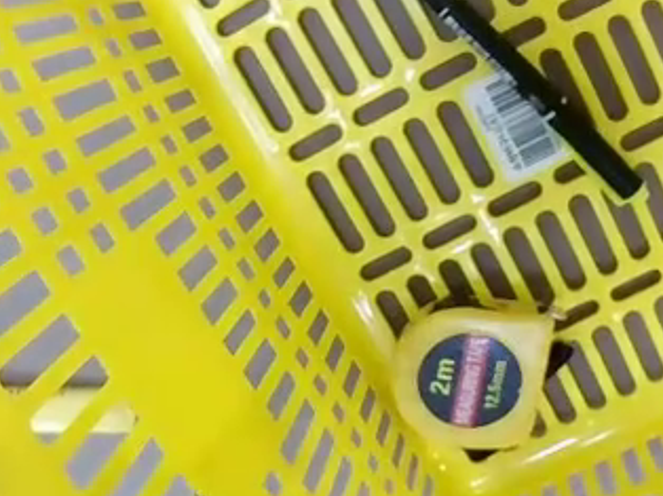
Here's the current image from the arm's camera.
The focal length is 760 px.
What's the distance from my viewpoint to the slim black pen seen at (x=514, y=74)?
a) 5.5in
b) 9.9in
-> b
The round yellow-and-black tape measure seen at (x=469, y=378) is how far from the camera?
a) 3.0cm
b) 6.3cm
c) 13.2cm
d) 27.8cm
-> d
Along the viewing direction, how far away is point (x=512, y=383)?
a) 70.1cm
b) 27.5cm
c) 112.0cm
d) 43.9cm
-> b
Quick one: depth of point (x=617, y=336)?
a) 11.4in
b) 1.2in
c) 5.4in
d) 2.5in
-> a
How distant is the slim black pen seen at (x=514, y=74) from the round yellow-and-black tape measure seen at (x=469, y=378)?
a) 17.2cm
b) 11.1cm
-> b
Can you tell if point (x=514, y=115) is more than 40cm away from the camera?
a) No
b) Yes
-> a
